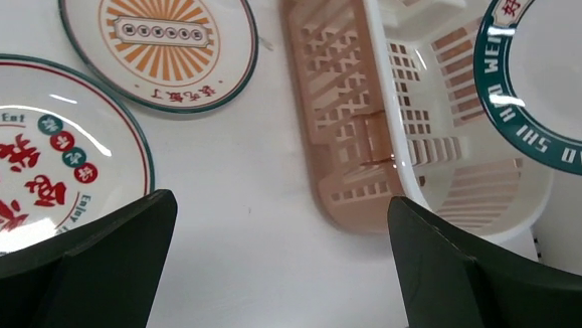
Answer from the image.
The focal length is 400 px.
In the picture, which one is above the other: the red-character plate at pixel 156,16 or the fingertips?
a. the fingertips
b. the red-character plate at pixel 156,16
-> b
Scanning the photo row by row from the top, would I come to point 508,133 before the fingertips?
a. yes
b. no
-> a
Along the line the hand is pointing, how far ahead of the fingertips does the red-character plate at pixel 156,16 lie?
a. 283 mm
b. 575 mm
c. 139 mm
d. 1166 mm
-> a
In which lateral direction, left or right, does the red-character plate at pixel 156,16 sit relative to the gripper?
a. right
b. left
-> b
